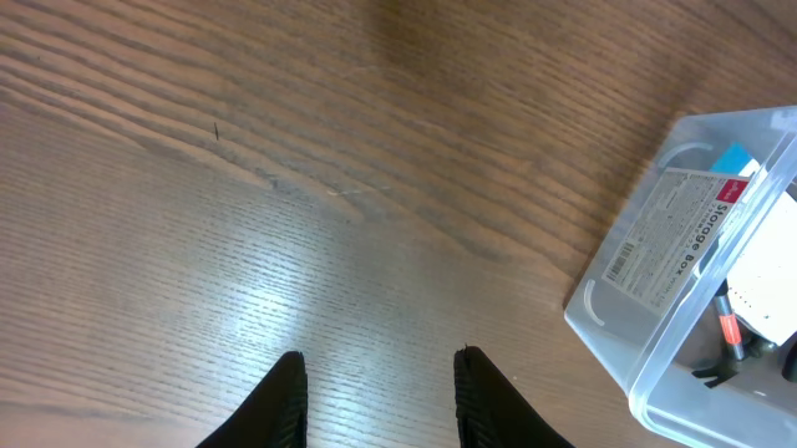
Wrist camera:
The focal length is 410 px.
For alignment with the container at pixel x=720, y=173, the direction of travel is right.
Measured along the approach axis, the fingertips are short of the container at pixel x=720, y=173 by 5.2 inches.
